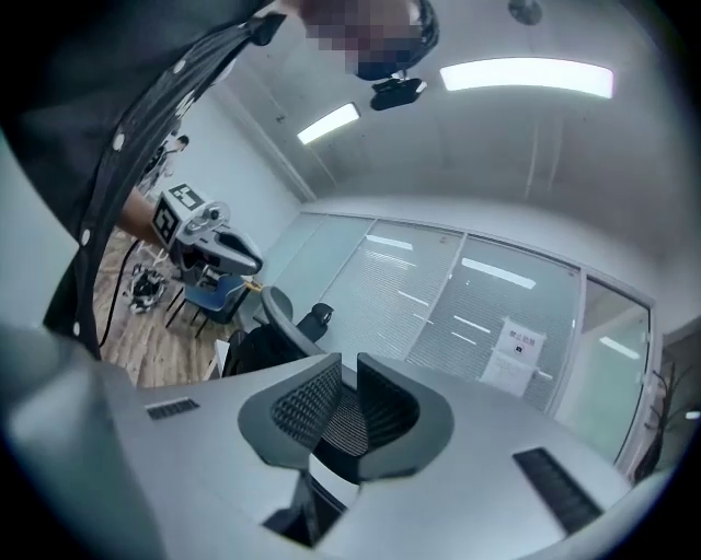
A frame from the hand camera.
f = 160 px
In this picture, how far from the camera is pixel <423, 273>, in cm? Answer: Roughly 139.1 cm.
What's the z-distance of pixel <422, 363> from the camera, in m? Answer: Roughly 1.048 m.
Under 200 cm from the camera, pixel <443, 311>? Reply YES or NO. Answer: YES.
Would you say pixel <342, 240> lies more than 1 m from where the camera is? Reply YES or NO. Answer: YES.
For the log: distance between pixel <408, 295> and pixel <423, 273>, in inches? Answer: Roughly 9.6 in.
